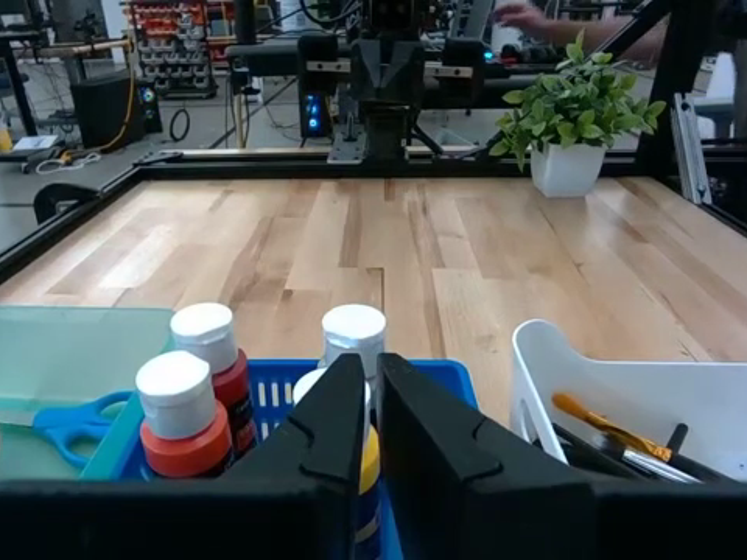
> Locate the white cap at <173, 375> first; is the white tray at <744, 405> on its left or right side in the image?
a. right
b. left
a.
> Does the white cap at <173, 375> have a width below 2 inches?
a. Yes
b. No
a.
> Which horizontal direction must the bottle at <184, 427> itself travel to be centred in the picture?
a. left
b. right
b.
